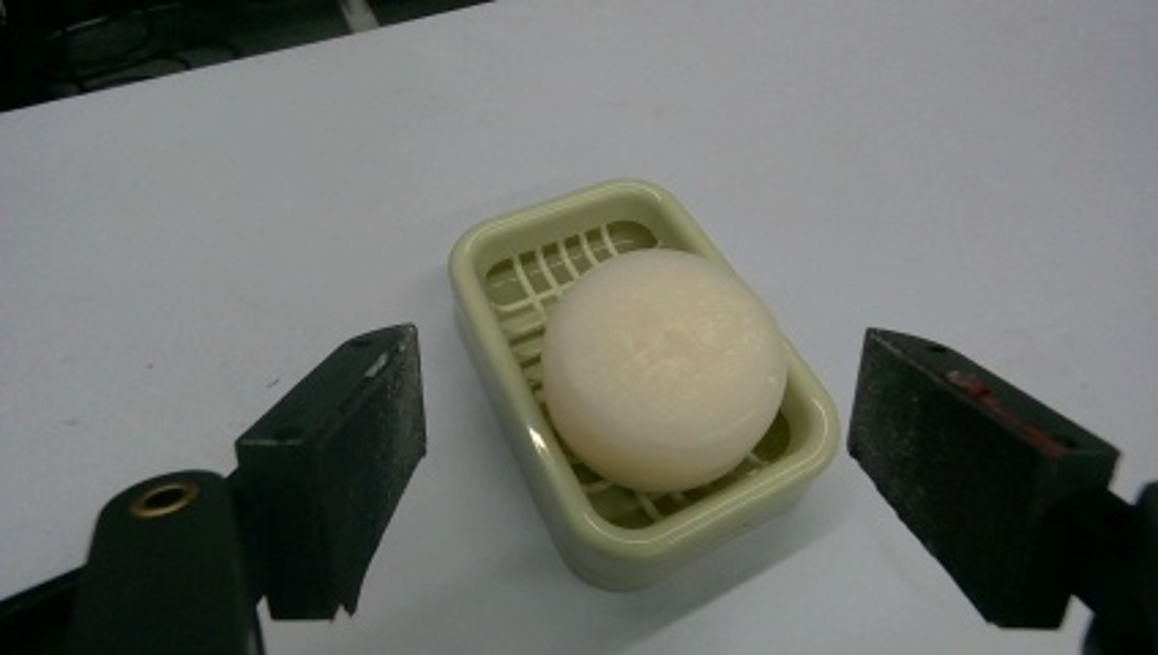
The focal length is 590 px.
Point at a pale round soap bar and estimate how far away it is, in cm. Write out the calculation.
Position in the image: (665, 369)
Endpoints: (573, 283), (745, 455)
Span in pixels = √((745 − 573)² + (455 − 283)²) = 243 px
True span ≈ 6.4 cm
Distance from the camera = focal length × true span / span in pixels = 590 × 6.4 / 243 = 15.5 cm
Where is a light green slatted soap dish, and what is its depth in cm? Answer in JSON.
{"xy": [506, 252], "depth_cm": 20.4}
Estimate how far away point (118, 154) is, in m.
0.252
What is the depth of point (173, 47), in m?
1.290
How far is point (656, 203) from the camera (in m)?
0.209
